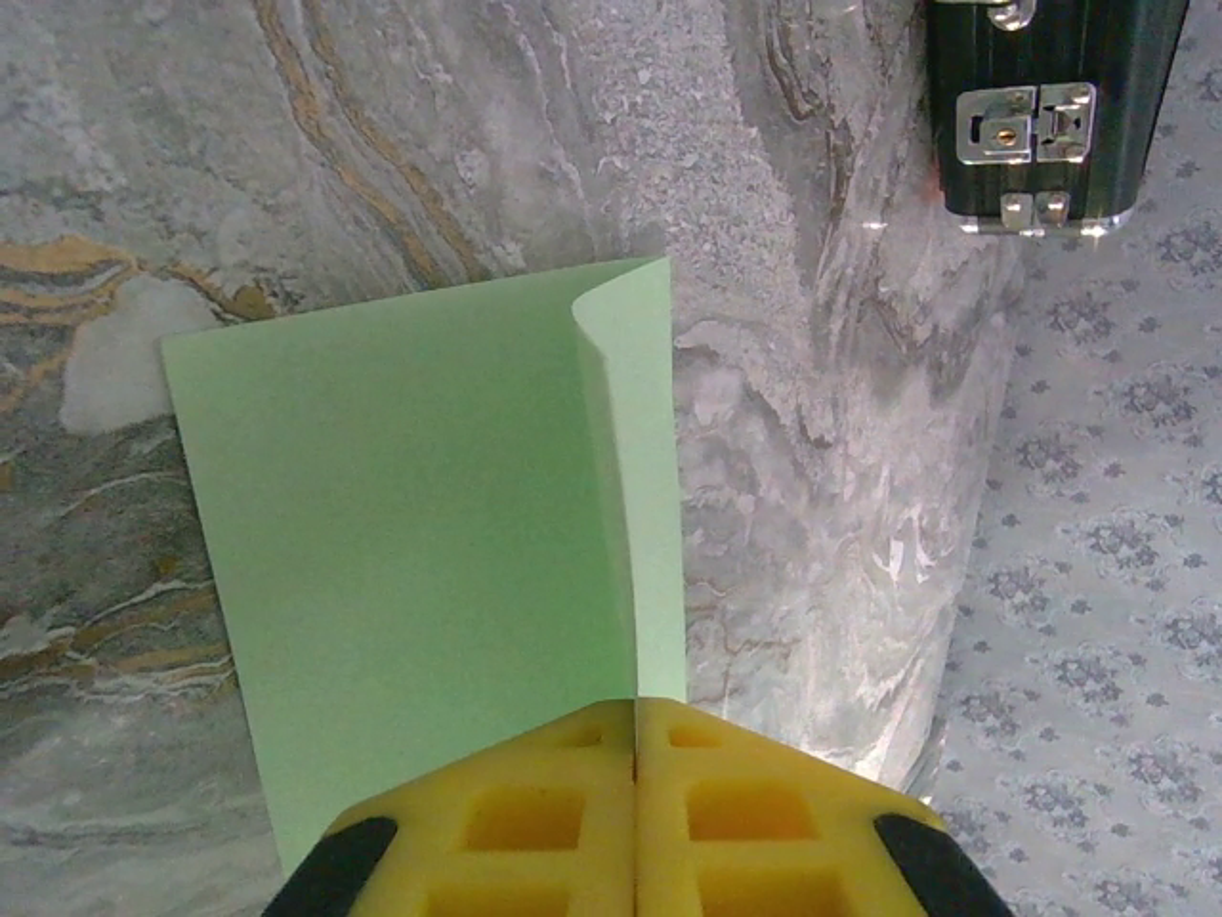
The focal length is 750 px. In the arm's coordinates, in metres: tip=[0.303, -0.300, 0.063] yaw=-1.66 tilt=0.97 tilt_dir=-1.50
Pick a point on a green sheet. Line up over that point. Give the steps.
Green sheet: pixel (434, 478)
Spot straight below the gripper: (442, 654)
Gap right in the image ≈ 0.003 m
Gap up in the image ≈ 0.026 m
Image right, in the arm's axes = (cos(yaw), sin(yaw)) = (cos(-1.66), sin(-1.66)) = (-0.089, -0.996)
Image up, in the arm's axes = (-sin(yaw), cos(yaw)) = (0.996, -0.089)
Move = gap right × image right + gap up × image up = 0.003 × (-0.089, -0.996) + 0.026 × (0.996, -0.089) = (0.026, -0.005) m
Goal = tip + move = (0.303, -0.300) + (0.026, -0.005) = (0.329, -0.305) m
Distance to move = √(0.026² + (-0.005)²) = 0.026 m
Lined up to begin with (within 0.02 m)? 0.026 ≥ 0.02, so no
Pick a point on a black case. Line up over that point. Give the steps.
Black case: pixel (1041, 151)
Spot straight below the gripper: (442, 654)
Gap right in the image ≈ 0.240 m
Gap up in the image ≈ 0.083 m
Image right, in the arm's axes = (cos(yaw), sin(yaw)) = (cos(-1.66), sin(-1.66)) = (-0.089, -0.996)
Image up, in the arm's axes = (-sin(yaw), cos(yaw)) = (0.996, -0.089)
Move = gap right × image right + gap up × image up = 0.240 × (-0.089, -0.996) + 0.083 × (0.996, -0.089) = (0.061, -0.246) m
Goal = tip + move = (0.303, -0.300) + (0.061, -0.246) = (0.364, -0.546) m
Distance to move = √(0.061² + (-0.246)²) = 0.253 m
Lined up to begin with (within 0.02 m)? 0.253 ≥ 0.02, so no
